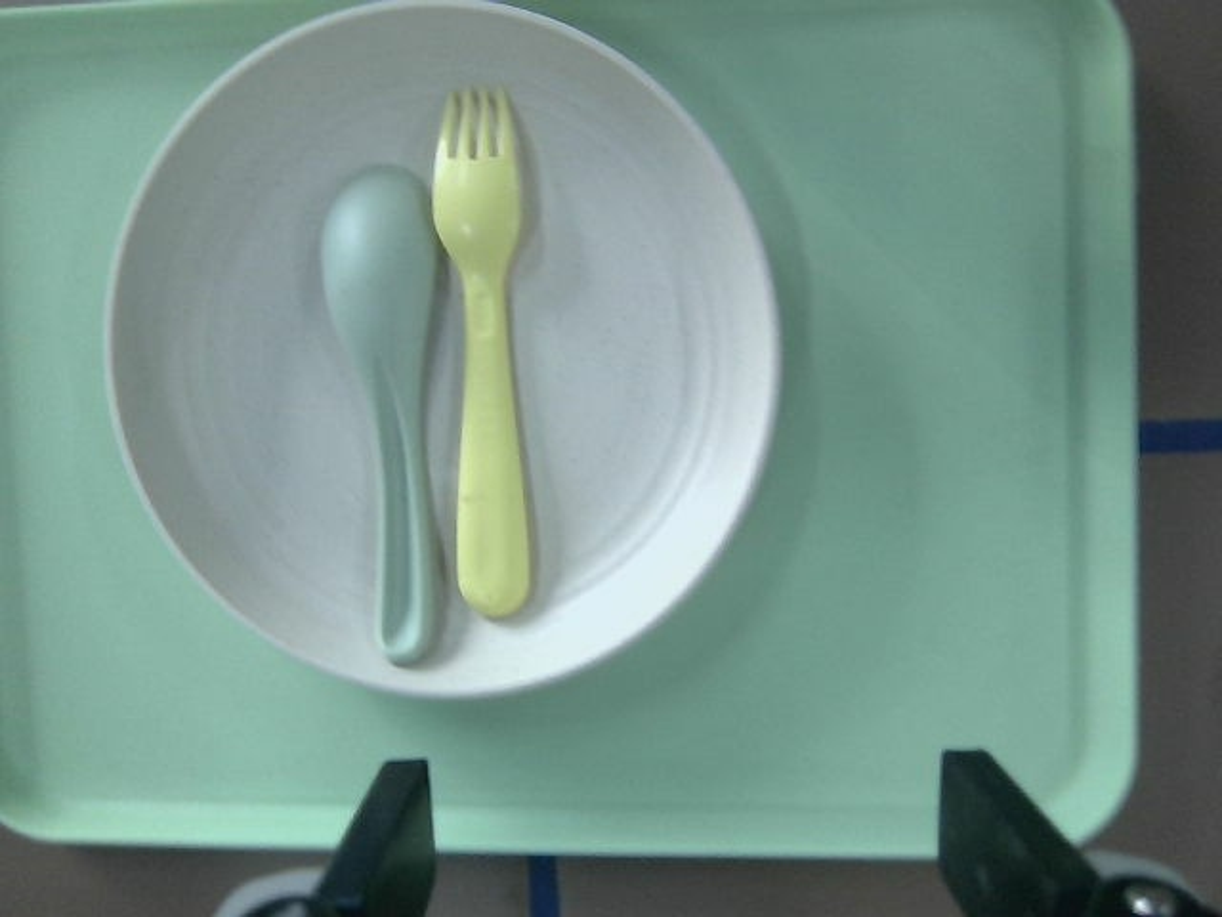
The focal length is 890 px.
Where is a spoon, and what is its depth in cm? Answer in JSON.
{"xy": [379, 247], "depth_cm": 25.7}
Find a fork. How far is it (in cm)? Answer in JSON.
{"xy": [478, 186], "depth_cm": 25.5}
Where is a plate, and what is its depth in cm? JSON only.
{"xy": [642, 306], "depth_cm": 26.6}
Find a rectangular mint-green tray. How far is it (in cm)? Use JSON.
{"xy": [923, 591], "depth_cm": 27.2}
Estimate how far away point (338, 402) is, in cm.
27.4
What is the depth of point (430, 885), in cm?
14.7
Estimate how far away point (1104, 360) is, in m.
0.264
